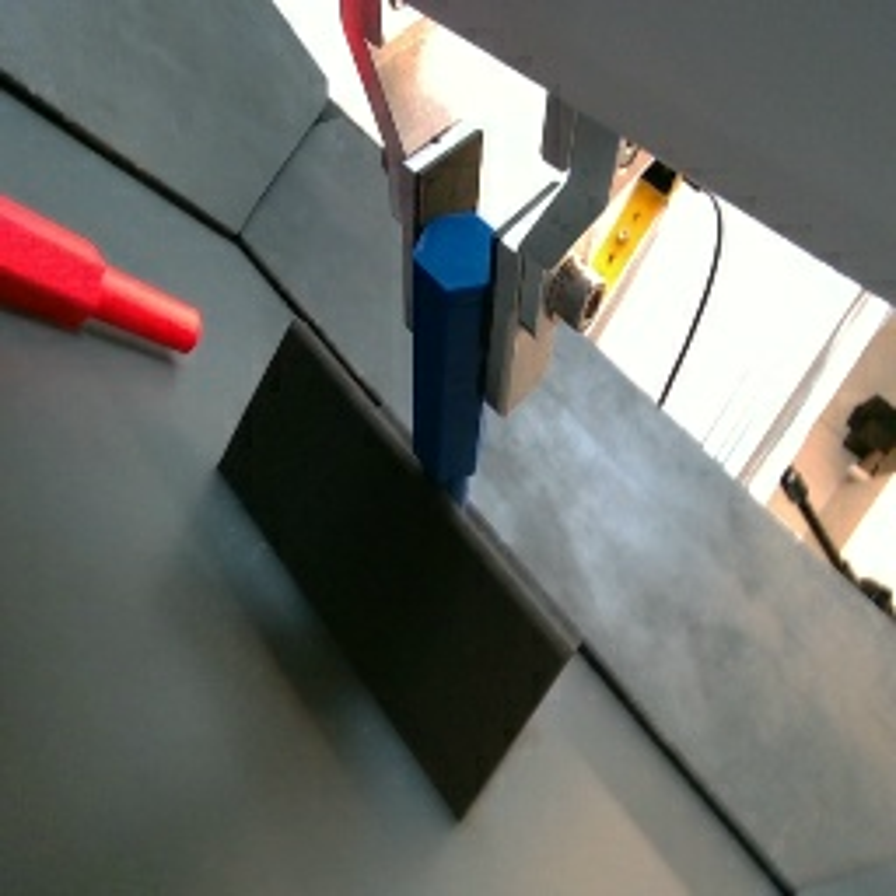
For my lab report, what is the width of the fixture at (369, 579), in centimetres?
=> Approximately 5.1 cm.
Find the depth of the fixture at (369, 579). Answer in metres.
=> Approximately 0.166 m.
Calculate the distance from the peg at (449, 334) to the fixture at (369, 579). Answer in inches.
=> Approximately 2.7 in.
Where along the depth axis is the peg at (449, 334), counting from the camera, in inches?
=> Approximately 5.0 in.
